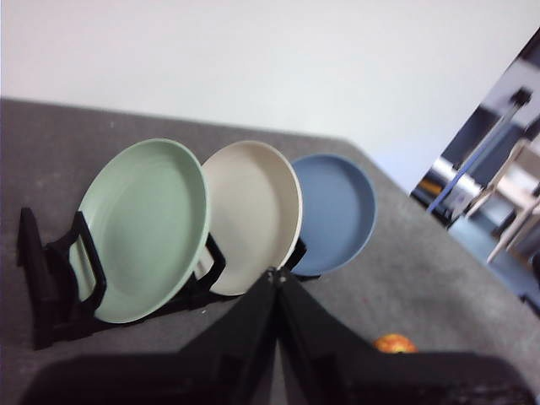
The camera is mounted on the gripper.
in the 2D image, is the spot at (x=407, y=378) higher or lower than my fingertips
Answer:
lower
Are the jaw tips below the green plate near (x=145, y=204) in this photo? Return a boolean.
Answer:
true
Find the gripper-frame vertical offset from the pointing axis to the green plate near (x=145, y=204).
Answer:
3.3 inches down
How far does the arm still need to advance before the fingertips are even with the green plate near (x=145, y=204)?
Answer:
approximately 11.8 inches
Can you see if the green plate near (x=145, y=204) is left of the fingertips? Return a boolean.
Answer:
true
